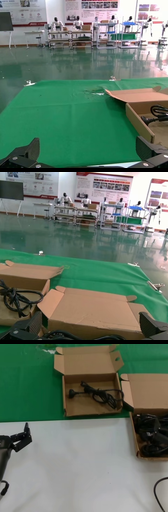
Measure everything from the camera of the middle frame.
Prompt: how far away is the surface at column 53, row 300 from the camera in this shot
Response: The camera is 41.8 centimetres from the surface at column 53, row 300.

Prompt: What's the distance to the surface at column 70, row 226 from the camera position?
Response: The camera is 624.5 centimetres from the surface at column 70, row 226.

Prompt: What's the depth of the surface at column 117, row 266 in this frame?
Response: Looks like 82.8 centimetres.

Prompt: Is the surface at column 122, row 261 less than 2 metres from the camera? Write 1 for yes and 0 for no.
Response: 0

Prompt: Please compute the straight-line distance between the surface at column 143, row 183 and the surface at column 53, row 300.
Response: Around 733.5 centimetres.

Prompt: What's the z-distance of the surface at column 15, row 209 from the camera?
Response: I'd say 671.6 centimetres.

